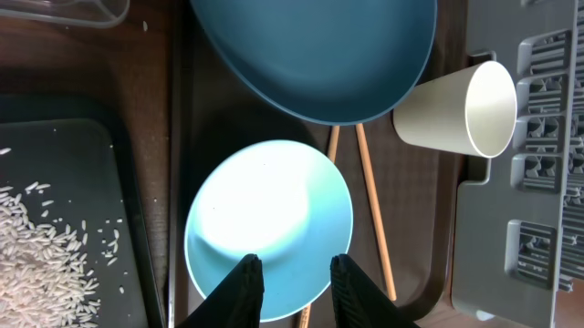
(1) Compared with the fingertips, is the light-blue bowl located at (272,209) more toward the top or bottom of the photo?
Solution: Top
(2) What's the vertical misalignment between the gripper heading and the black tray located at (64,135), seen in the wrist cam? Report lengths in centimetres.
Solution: 1.2cm up
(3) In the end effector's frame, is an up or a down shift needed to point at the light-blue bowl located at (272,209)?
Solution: Down
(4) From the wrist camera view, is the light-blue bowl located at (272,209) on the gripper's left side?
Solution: Yes
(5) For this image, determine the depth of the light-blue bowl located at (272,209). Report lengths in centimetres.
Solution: 23.5cm
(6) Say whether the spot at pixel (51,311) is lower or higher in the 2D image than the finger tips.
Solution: Lower
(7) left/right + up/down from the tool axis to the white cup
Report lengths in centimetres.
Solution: 12.4cm to the right, then 0.5cm up
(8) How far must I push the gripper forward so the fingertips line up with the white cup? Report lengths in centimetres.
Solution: 14.9cm
